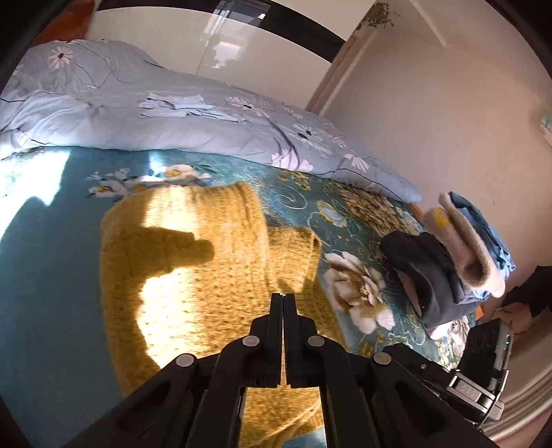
camera range to the surface at (386, 201) (centimeters):
76
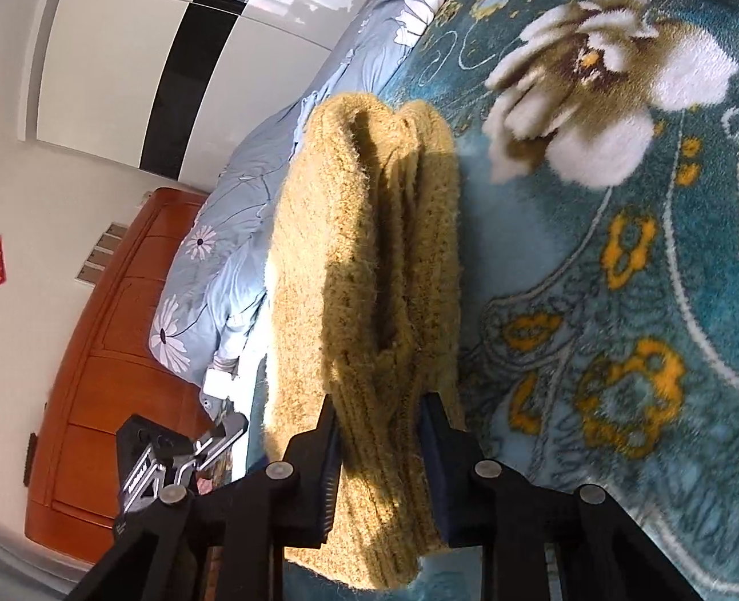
camera range to the surface at (476, 503) (centimeters):
7
